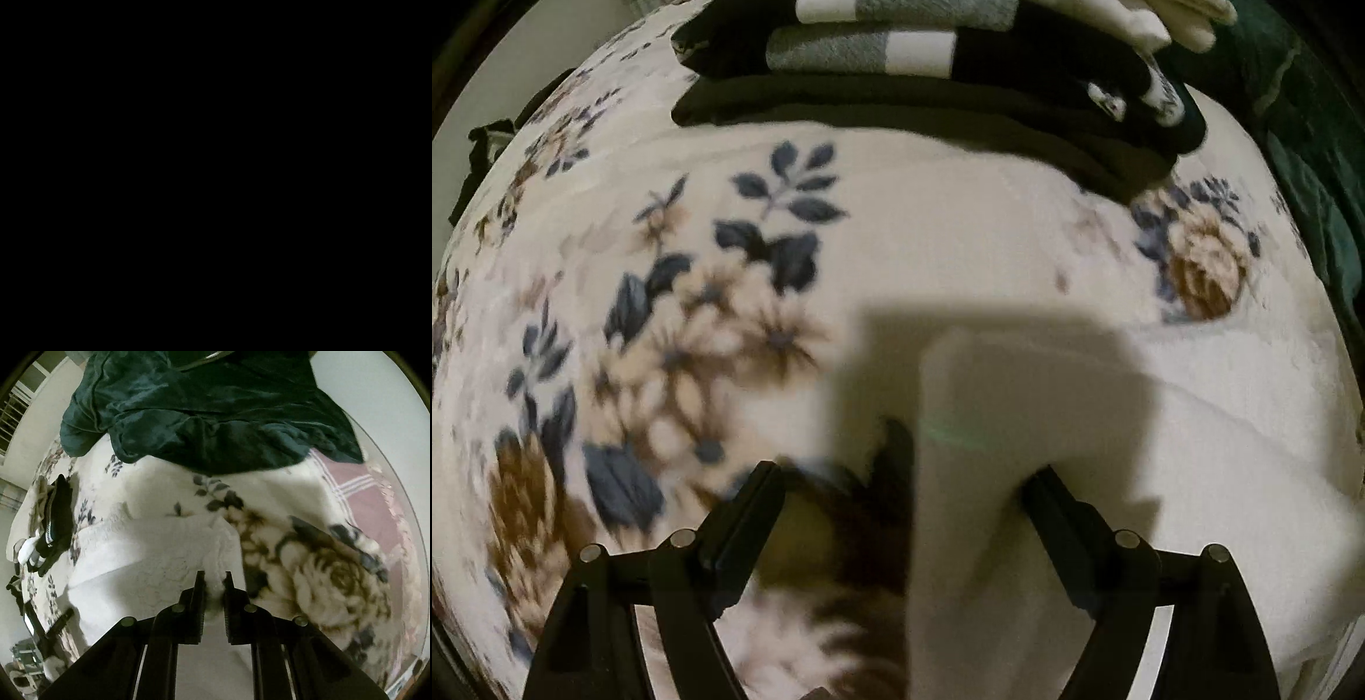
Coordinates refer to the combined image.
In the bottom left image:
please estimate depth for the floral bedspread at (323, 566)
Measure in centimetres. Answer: 20 centimetres
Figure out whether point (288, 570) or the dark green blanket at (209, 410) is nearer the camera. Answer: point (288, 570)
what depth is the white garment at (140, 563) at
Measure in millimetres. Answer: 228 millimetres
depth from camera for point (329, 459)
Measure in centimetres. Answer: 23 centimetres
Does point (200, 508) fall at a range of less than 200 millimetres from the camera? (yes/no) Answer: no
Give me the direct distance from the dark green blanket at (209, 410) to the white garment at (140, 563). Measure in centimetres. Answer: 30 centimetres
